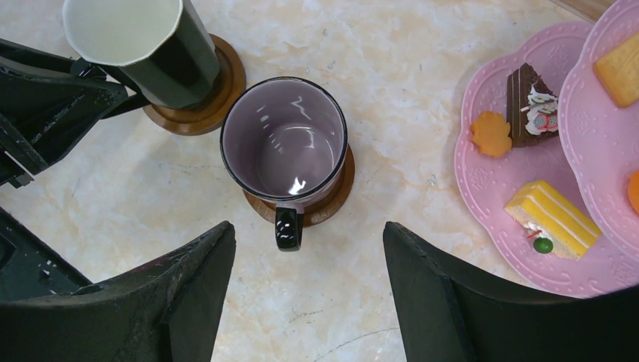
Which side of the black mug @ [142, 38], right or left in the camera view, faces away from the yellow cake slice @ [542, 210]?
Left.
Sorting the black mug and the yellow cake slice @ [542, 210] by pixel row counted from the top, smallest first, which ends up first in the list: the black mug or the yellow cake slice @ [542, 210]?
The black mug.
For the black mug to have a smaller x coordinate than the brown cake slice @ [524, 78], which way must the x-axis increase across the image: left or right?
Right.
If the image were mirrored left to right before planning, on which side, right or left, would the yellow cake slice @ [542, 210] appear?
Left.
